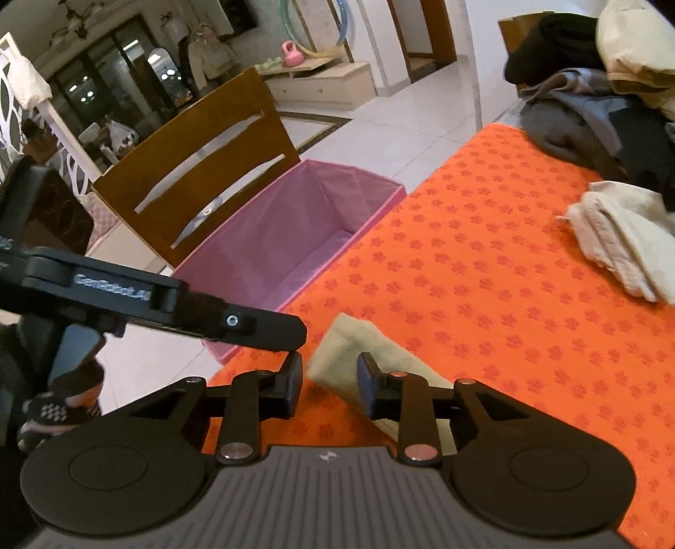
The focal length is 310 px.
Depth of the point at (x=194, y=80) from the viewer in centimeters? 334.4
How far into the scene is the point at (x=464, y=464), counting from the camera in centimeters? 4.9
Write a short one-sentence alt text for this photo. A black gripper reaches toward a beige cloth on a table, with a pile of folded clothes and a room in the background.
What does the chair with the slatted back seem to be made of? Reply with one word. Wood
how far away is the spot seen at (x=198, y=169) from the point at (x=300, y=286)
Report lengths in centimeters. 35.5
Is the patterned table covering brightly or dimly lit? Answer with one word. Brightly
